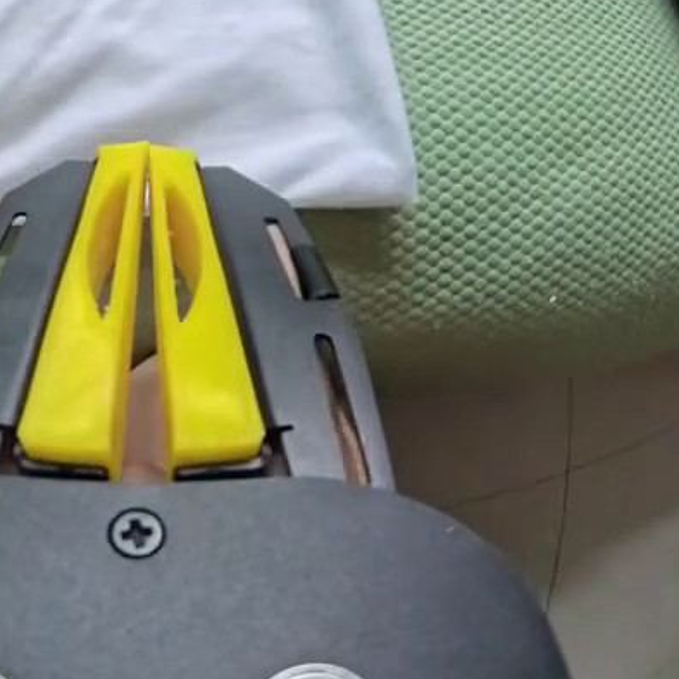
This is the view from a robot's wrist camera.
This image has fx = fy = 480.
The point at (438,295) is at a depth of 0.215 metres.
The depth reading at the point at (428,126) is 0.193 metres.
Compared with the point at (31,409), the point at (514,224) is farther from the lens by 0.152 metres.
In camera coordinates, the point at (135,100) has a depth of 0.161 metres.
